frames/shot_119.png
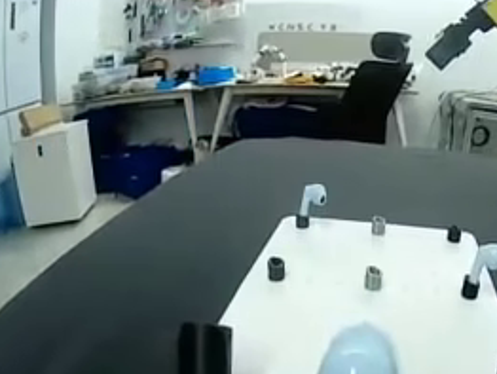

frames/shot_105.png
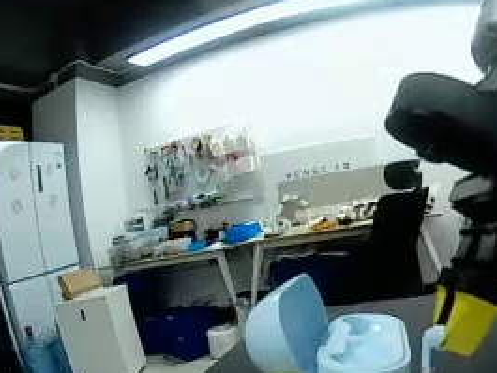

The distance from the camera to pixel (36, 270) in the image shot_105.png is two hundred eighty-seven centimetres.
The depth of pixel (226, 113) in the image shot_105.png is three hundred forty-seven centimetres.
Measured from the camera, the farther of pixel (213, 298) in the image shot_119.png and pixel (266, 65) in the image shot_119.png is pixel (266, 65) in the image shot_119.png.
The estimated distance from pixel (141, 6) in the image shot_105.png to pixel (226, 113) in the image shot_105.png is one hundred thirty-three centimetres.
